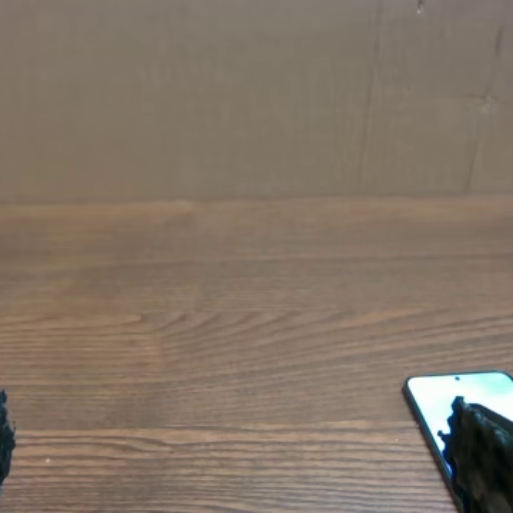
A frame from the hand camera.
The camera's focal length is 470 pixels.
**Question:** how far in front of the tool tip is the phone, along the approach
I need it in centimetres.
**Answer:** 17.0 cm

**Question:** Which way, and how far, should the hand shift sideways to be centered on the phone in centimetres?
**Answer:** right: 17.1 cm

